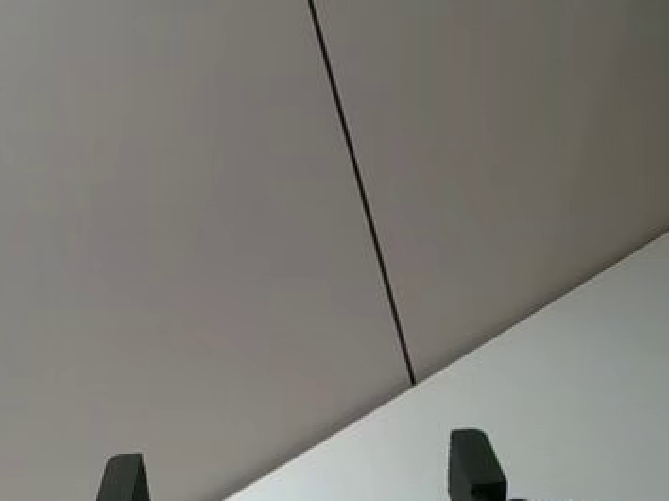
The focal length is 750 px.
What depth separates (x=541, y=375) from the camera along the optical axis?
589mm

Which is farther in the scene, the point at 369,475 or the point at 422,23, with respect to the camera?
the point at 422,23

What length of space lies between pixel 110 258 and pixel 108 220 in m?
0.025

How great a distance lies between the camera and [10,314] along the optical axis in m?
0.450

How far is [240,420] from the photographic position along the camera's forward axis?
554 millimetres

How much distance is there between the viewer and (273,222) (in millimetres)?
536

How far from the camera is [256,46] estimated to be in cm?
50.4

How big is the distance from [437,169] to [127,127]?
0.256 meters

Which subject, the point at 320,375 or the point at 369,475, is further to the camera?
the point at 320,375

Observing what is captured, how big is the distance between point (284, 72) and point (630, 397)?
0.333m

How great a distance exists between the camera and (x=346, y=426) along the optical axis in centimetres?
60.8

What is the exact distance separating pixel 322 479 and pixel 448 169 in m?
0.260

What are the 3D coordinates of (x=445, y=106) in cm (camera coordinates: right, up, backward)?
(8.7, 11.5, -59.7)

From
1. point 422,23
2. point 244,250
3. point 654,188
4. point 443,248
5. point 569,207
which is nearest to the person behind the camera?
point 244,250

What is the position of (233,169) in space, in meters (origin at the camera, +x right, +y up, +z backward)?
(-0.070, 0.056, -0.512)

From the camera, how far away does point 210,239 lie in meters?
0.513

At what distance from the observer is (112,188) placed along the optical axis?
0.470m

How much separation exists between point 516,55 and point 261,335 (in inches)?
12.30

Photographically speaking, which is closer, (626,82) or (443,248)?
(443,248)

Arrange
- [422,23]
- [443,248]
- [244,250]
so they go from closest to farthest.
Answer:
[244,250]
[422,23]
[443,248]

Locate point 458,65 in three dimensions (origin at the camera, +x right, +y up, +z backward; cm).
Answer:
(9.8, 14.8, -59.6)

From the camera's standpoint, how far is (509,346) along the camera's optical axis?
638 millimetres

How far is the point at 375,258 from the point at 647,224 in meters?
0.317
